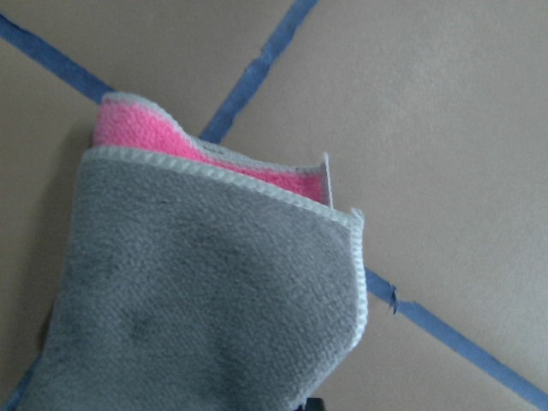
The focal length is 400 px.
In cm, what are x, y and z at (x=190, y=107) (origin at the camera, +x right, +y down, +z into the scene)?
(-4.1, -4.9, 19.3)

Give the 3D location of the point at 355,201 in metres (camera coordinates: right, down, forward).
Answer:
(0.043, -0.003, 0.211)

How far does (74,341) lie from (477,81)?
243mm

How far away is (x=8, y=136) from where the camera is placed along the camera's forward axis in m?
0.174

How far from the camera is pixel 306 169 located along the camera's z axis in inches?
8.03

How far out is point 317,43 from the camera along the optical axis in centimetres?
20.6

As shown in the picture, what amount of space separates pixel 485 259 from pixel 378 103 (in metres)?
0.108

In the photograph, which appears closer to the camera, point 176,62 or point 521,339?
point 176,62

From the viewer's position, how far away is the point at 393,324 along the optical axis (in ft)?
0.710

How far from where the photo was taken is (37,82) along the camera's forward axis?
177mm

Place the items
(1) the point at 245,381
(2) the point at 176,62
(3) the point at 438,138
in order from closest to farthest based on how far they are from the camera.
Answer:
(1) the point at 245,381
(2) the point at 176,62
(3) the point at 438,138

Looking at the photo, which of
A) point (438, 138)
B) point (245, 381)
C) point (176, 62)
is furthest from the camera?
point (438, 138)

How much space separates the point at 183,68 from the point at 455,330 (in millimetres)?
202

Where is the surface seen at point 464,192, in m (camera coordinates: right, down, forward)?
(0.107, -0.009, 0.224)

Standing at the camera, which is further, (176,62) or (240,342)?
(176,62)

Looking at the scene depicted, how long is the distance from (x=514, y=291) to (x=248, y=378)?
6.57 inches

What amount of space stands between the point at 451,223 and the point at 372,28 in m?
0.115

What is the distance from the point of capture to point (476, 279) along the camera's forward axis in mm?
227

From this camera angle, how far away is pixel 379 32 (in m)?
0.213

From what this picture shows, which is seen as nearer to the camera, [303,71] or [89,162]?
[89,162]

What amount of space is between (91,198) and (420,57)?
0.598 ft

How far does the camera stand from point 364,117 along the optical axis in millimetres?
212

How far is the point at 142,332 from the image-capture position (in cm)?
16.7
